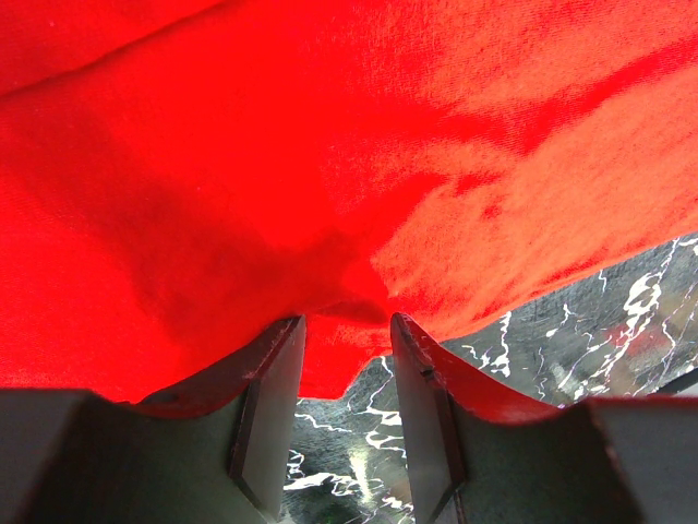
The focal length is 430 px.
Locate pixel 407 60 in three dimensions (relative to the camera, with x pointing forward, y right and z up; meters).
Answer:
(0.107, 0.014, 0.052)

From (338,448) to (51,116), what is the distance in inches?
7.82

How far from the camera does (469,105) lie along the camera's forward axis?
12.2 cm

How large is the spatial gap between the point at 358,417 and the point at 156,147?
0.531 ft

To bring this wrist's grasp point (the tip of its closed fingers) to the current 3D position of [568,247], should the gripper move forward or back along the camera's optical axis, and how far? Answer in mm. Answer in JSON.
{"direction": "forward", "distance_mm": 30}

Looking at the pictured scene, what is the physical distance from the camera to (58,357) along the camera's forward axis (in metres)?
0.13

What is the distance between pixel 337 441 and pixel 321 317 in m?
0.10

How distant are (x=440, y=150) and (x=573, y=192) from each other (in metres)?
0.07

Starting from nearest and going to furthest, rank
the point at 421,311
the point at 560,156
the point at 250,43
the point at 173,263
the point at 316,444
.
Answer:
the point at 250,43 < the point at 173,263 < the point at 560,156 < the point at 421,311 < the point at 316,444

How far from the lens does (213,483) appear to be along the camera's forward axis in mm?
61

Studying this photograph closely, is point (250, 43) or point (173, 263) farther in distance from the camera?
point (173, 263)

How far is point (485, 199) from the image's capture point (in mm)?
145

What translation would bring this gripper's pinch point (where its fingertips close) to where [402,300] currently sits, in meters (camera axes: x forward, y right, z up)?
(0.011, 0.022, 0.006)

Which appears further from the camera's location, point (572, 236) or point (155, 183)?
point (572, 236)

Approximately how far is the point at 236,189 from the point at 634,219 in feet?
0.55

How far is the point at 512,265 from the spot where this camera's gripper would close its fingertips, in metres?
0.07

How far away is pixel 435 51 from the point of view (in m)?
0.11

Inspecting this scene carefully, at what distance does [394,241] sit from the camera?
0.14 m

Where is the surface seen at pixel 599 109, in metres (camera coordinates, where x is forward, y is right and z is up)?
(0.138, 0.082, 0.051)

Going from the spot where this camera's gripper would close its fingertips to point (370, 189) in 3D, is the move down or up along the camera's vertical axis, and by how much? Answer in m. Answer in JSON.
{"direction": "up", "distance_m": 0.042}

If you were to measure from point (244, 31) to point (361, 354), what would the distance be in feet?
0.39

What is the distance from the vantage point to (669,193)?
6.95 inches

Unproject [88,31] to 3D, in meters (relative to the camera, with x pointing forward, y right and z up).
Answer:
(0.083, -0.052, 0.046)

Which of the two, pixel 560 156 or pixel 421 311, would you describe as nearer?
pixel 560 156

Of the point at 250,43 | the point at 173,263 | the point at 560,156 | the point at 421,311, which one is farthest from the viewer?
the point at 421,311

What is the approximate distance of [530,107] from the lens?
0.13 m

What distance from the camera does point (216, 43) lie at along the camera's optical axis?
9.3 centimetres
